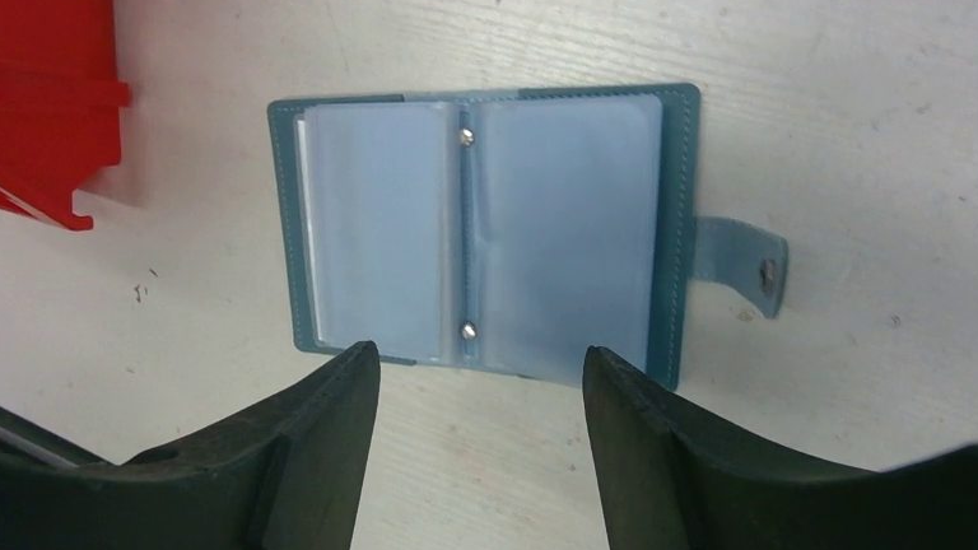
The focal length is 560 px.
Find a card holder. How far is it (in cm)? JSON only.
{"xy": [496, 233], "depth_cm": 19.9}
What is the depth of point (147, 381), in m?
0.281
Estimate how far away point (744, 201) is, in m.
0.178
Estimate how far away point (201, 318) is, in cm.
25.9
